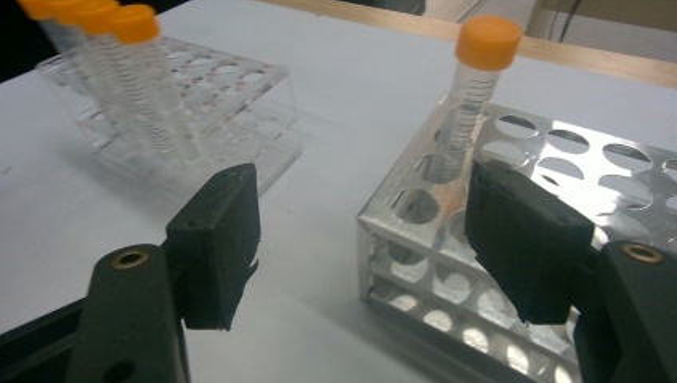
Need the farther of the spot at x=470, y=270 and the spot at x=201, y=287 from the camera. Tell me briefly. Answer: the spot at x=470, y=270
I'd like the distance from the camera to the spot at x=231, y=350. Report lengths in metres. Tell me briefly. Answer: 0.176m, roughly.
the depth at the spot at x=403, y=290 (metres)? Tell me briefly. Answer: The spot at x=403, y=290 sits about 0.178m away.
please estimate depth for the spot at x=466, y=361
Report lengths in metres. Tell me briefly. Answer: The camera is 0.168m from the spot at x=466, y=361.
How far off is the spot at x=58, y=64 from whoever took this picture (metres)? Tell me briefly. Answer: Close to 0.238m.
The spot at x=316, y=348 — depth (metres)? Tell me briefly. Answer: Looks like 0.175m.
